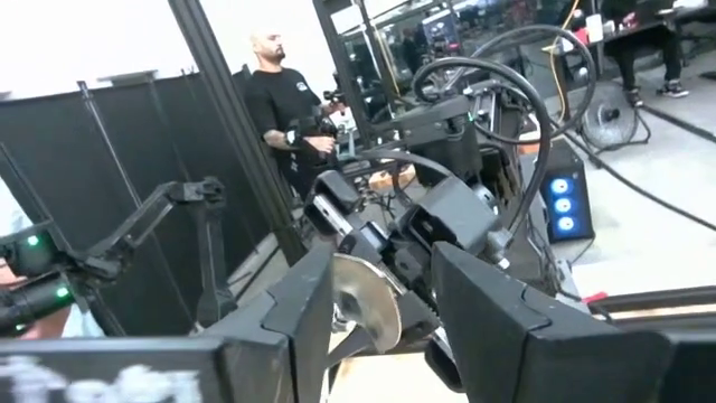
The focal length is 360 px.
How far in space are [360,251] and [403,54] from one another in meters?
4.017

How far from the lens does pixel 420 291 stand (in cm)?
22.5

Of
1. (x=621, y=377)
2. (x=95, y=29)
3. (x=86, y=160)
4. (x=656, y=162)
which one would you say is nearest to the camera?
(x=621, y=377)

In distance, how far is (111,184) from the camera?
6.731 feet

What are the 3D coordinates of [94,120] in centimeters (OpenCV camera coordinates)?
(-149.7, -45.2, 206.0)

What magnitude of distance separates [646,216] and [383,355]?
85.88 inches

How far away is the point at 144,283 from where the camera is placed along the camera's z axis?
2204 millimetres

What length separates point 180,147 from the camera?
266.8 cm

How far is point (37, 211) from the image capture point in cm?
166.2

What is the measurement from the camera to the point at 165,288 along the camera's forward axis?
2338 mm

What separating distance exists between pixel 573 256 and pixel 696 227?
0.604 m

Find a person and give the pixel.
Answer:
(280, 106)

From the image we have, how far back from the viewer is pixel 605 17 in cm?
341.4

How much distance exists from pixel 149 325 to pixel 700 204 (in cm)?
327.4

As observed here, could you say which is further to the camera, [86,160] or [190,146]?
[190,146]

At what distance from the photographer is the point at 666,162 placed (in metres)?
2.541

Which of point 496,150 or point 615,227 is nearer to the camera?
point 496,150

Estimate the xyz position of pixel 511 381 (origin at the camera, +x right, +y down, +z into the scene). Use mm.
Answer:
(28, 33, 66)
